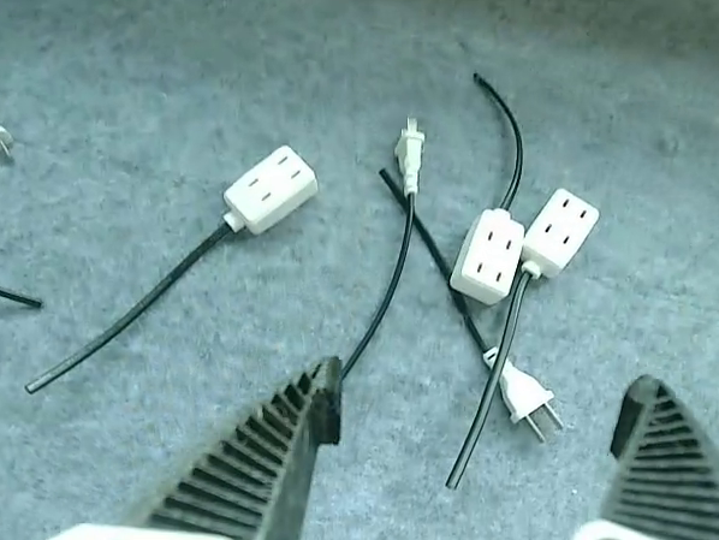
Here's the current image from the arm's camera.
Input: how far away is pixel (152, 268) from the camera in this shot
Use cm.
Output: roughly 30.7 cm
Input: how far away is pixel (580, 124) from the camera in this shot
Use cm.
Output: roughly 35.7 cm
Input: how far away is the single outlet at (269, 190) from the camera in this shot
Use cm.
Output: roughly 30.8 cm
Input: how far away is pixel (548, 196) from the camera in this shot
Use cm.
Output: roughly 33.5 cm
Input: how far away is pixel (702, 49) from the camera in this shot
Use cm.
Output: roughly 38.8 cm
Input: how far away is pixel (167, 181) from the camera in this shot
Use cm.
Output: roughly 32.7 cm
